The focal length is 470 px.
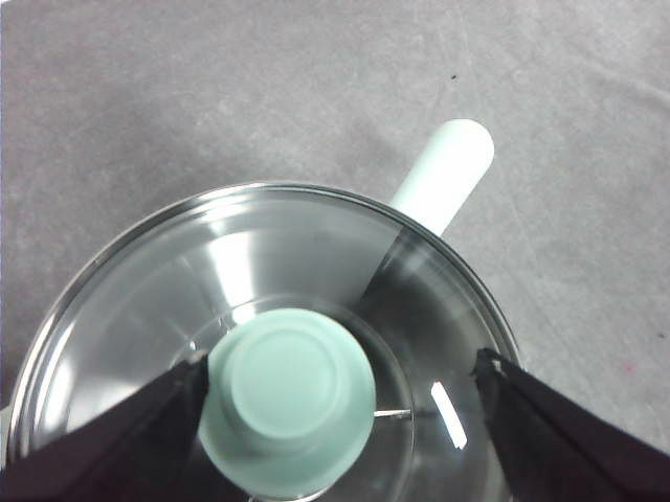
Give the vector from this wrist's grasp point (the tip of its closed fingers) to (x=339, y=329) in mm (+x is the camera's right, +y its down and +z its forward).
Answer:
(-2, -9, 0)

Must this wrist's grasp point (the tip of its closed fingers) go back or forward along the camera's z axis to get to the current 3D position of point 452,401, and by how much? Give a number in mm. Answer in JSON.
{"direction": "forward", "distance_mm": 48}

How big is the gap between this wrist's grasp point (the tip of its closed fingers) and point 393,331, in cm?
6.5

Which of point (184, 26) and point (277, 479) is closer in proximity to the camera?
point (277, 479)

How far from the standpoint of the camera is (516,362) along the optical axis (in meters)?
0.16

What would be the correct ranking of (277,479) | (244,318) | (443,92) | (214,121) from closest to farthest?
(277,479), (244,318), (214,121), (443,92)

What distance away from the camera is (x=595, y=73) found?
42.1 centimetres

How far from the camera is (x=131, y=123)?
0.35 metres

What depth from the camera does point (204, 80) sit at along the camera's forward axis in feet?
1.24

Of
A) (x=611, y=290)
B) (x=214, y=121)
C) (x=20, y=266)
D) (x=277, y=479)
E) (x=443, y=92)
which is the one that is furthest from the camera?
(x=443, y=92)

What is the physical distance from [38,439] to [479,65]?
1.328 feet

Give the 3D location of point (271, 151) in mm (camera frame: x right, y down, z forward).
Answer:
(-53, -76, 357)

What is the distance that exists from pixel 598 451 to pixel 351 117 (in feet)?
1.09

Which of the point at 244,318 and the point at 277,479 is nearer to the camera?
the point at 277,479

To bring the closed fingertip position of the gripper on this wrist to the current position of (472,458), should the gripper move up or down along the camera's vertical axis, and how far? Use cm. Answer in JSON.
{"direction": "down", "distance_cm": 4.0}

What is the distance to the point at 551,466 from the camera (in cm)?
8.6

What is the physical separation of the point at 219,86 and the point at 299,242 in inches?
9.66

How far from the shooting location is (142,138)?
350 mm

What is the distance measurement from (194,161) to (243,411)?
0.896 feet

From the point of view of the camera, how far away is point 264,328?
11.7 cm

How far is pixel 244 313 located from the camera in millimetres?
182

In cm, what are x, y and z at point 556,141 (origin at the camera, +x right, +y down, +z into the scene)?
(17.2, -8.9, 38.6)

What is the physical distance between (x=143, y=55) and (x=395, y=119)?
0.679 feet

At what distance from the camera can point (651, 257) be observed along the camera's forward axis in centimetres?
35.0

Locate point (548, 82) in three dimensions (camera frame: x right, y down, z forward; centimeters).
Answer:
(17.6, -14.6, 41.1)

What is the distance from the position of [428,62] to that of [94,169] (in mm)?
278

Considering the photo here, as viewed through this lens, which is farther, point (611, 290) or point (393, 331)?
point (611, 290)
